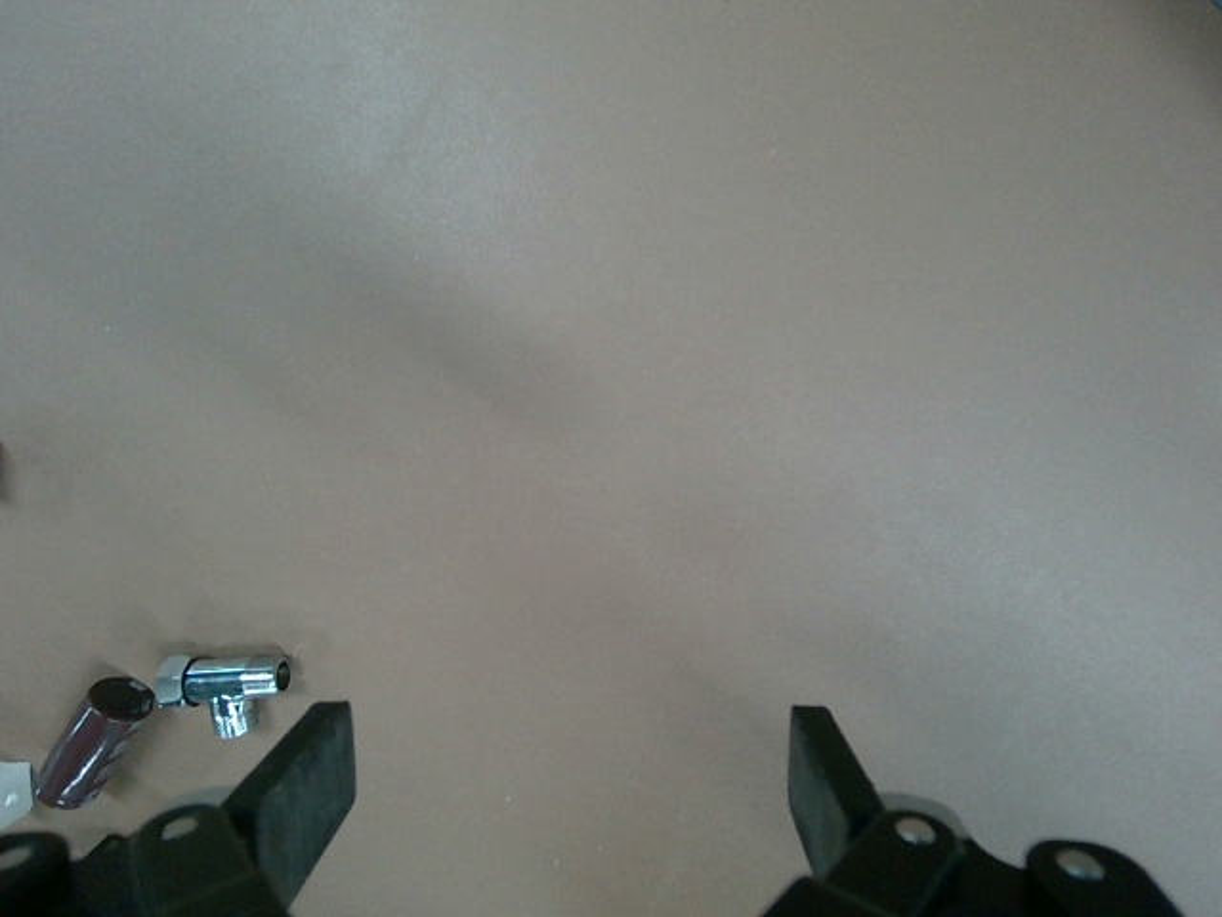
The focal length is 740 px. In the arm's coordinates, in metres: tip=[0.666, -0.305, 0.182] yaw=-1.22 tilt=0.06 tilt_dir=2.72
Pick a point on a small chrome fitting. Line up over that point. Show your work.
Small chrome fitting: at (226, 686)
Where the gripper would land: (613, 545)
Error right in the image ≈ -0.186 m
Error up in the image ≈ -0.064 m
Image right, in the arm's axes = (cos(yaw), sin(yaw)) = (cos(-1.22), sin(-1.22)) = (0.344, -0.939)
Image up, in the arm's axes = (-sin(yaw), cos(yaw)) = (0.939, 0.344)
Move = error right * image right + error up * image up = -0.186 * (0.344, -0.939) + (-0.064) * (0.939, 0.344) = (-0.124, 0.153) m
Target = tip + move = (0.666, -0.305) + (-0.124, 0.153) = (0.542, -0.152) m
Length of the move = sqrt((-0.124)^2 + 0.153^2) = 0.197 m
Lined up already (within 0.02 m)? 0.197 >= 0.02, so no
